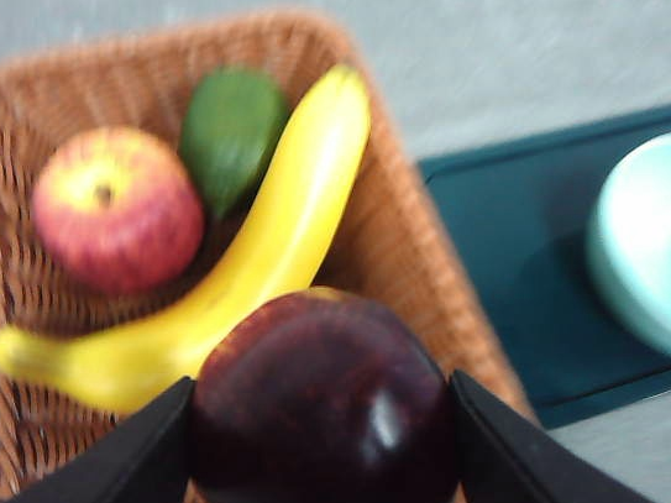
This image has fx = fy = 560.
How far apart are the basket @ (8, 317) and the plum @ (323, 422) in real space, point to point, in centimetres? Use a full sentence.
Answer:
Measured in 3D, the distance from the basket @ (8, 317) to the plum @ (323, 422) is 18.9 cm.
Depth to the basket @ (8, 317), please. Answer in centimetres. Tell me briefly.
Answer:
The basket @ (8, 317) is at a depth of 22.9 cm.
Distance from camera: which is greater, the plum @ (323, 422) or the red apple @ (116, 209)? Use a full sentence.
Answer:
Between the plum @ (323, 422) and the red apple @ (116, 209), the greater distance from the camera belongs to the red apple.
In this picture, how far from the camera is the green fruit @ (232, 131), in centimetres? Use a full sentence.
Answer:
Seen from the camera, the green fruit @ (232, 131) lies at a depth of 27.2 cm.
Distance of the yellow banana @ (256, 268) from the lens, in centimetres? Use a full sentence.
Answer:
From the lens, the yellow banana @ (256, 268) is about 25.3 cm away.
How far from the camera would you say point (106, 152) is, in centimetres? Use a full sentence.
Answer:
In this image, the depth of point (106, 152) is roughly 25.1 cm.
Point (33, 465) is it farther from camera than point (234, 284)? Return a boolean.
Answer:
false
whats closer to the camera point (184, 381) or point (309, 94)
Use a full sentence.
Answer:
Of point (184, 381) and point (309, 94), the camera is closer to point (184, 381).
